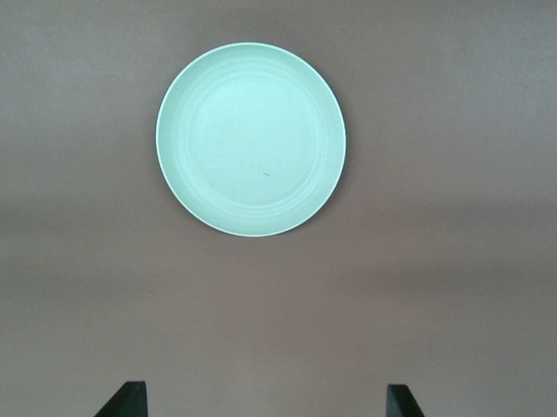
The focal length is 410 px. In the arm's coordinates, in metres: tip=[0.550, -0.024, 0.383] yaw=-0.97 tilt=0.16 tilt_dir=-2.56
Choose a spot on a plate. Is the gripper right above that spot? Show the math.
Plate: at (251, 133)
Going straight down, the gripper lands at: (286, 213)
Error right in the image ≈ -0.043 m
Error up in the image ≈ 0.098 m
Image right, in the arm's axes = (cos(yaw), sin(yaw)) = (cos(-0.97), sin(-0.97)) = (0.565, -0.825)
Image up, in the arm's axes = (-sin(yaw), cos(yaw)) = (0.825, 0.565)
Move = error right · image right + error up · image up = -0.043 · (0.565, -0.825) + 0.098 · (0.825, 0.565) = (0.057, 0.091) m
New position = tip + move = (0.550, -0.024) + (0.057, 0.091) = (0.607, 0.067) m
Distance to move = √(0.057² + 0.091²) = 0.107 m
Lined up (within 0.02 m)? 0.107 ≥ 0.02, so no
